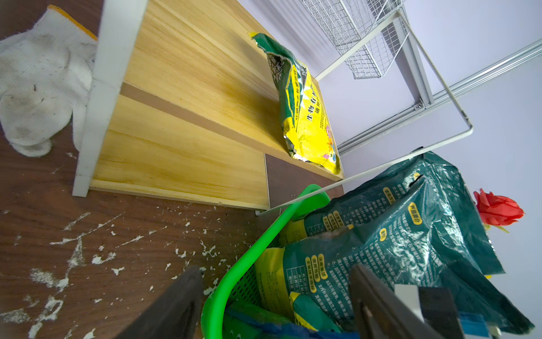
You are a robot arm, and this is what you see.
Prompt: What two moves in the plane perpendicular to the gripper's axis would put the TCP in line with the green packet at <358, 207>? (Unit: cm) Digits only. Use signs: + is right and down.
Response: (12.0, 8.1)

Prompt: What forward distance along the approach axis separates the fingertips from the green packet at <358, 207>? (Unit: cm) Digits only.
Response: 15.3

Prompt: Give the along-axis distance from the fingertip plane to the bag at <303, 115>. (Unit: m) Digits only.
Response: 0.131

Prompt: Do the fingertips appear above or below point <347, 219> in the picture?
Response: Below

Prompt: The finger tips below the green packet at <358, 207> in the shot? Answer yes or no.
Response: Yes

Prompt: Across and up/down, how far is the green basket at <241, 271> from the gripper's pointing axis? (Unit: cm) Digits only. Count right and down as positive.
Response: (-3.9, 12.6)

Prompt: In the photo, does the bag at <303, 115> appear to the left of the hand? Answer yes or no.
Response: No

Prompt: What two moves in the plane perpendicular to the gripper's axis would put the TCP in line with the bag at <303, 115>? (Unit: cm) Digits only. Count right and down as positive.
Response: (3.1, -4.5)

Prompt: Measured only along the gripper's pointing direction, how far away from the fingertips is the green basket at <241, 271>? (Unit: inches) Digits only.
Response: 3.7

